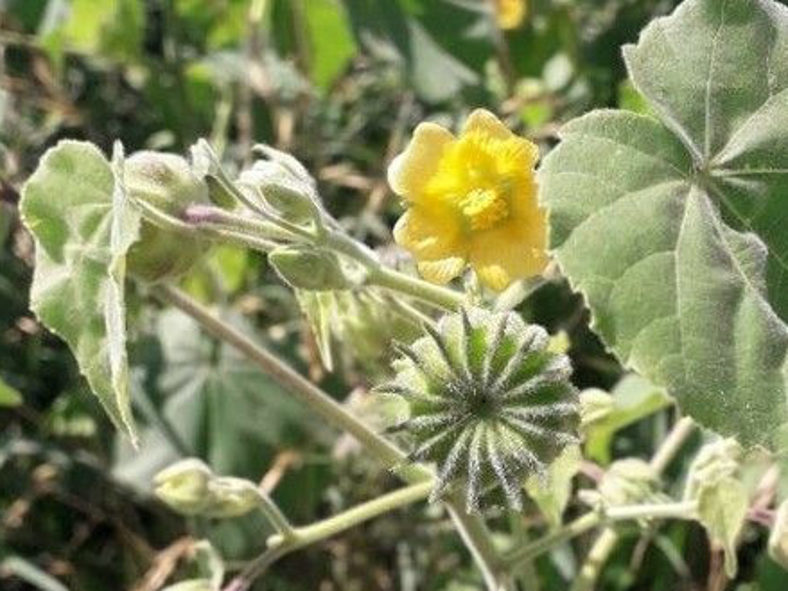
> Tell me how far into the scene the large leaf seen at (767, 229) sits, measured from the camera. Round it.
27 cm
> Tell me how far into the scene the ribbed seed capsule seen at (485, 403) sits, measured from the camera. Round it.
26 cm
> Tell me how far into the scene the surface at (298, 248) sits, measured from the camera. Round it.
26 cm
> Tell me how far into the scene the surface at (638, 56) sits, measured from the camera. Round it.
26 cm
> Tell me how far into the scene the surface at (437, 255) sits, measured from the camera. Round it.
27 cm
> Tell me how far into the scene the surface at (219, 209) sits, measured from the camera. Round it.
27 cm
